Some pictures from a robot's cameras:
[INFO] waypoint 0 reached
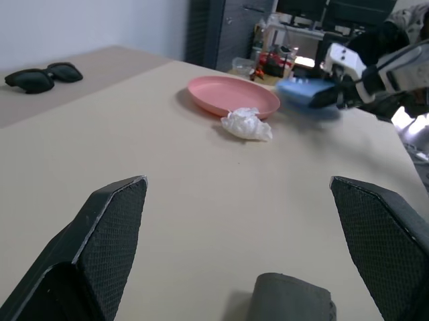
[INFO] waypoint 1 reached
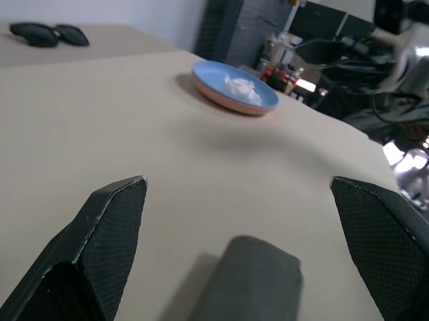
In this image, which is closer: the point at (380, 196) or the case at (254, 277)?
The point at (380, 196)
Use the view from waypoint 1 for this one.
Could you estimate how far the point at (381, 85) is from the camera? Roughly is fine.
~309 mm
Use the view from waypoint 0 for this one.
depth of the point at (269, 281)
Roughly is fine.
~198 mm
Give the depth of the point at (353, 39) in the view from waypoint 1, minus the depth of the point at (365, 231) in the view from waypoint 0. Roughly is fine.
223 mm
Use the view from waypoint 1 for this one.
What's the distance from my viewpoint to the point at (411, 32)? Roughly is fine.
~299 mm
